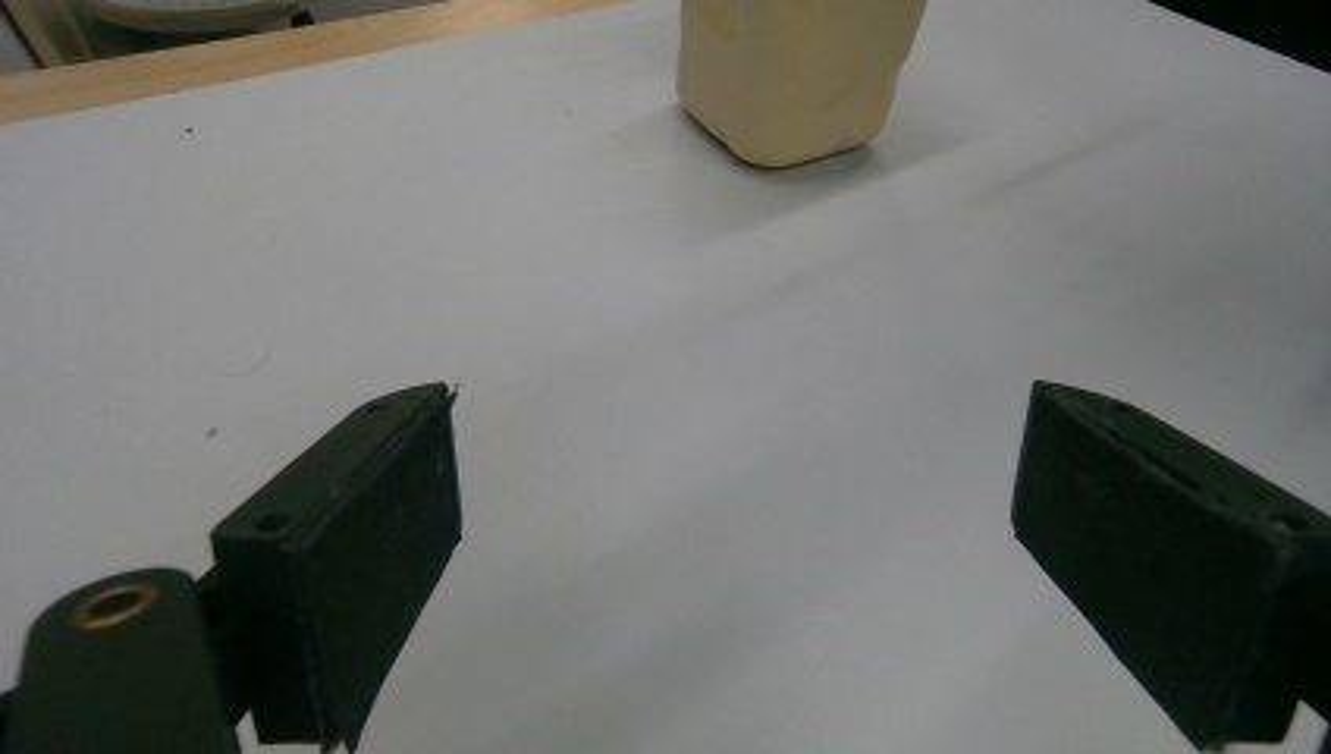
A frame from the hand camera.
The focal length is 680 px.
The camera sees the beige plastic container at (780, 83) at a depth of 10.5 in.
